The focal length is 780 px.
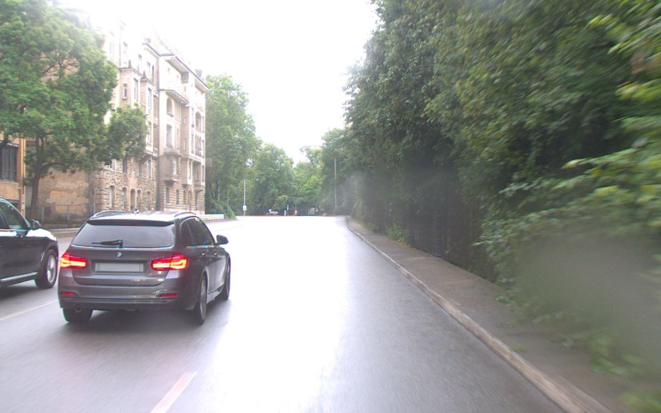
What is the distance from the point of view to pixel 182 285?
922cm

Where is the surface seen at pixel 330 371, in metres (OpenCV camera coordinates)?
(0.00, 1.54, 7.69)

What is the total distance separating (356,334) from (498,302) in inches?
109

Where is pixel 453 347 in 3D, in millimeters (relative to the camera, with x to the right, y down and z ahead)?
(1394, 1519, 8805)

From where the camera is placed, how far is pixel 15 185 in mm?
61775

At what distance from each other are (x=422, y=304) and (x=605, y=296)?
430 cm

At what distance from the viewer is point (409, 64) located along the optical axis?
1989 cm

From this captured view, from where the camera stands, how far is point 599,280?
7.59 metres

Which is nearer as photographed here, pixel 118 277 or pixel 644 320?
pixel 644 320

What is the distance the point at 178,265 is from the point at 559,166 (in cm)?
539

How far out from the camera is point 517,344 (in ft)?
26.0

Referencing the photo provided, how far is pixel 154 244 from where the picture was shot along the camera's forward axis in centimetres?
899

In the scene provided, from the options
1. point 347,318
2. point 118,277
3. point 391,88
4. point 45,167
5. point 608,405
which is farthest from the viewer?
point 45,167

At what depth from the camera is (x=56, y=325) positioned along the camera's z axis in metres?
8.90

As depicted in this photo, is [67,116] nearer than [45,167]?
Yes

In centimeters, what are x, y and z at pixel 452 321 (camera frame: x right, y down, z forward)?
(170, 152, 1083)

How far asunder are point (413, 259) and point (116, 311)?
521 inches

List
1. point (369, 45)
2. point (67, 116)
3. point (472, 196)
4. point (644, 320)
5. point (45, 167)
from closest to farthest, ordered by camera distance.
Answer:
point (644, 320), point (472, 196), point (369, 45), point (67, 116), point (45, 167)

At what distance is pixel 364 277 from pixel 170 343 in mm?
8926

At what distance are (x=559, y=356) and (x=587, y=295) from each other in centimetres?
128

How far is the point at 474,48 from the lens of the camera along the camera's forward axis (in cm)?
1005

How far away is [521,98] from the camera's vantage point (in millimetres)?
9804
